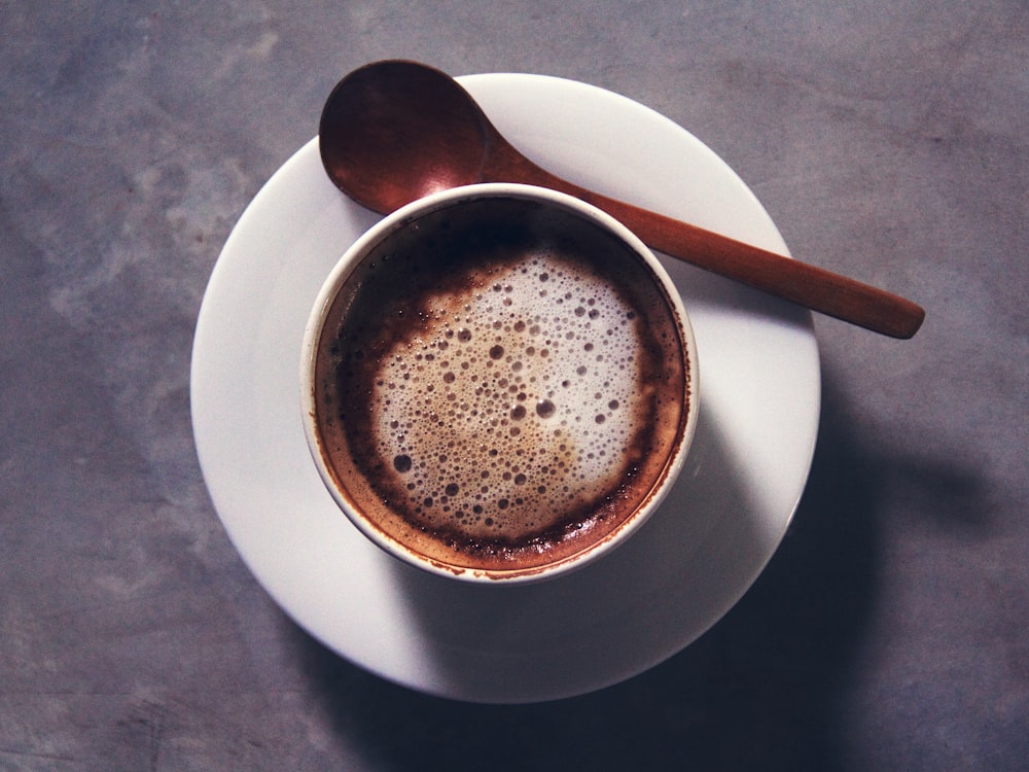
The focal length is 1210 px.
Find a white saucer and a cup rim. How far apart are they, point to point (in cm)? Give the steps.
White saucer: at (557, 609), depth ~ 28.8 cm
Cup rim: at (349, 269), depth ~ 25.8 cm
Gap across the image ~ 9.0 cm
Depth gap = 28.8 - 25.8 = 3.0 cm
Total distance = sqrt(gap across the image**2 + depth gap**2) = sqrt(9.0**2 + 3.0**2) = 9.5 cm
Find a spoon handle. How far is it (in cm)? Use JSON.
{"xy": [754, 264], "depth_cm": 27.3}
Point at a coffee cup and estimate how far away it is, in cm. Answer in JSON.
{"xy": [498, 384], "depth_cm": 27.4}
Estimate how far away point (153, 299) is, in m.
0.350
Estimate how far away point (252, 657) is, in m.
0.349
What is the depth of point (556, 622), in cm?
28.8
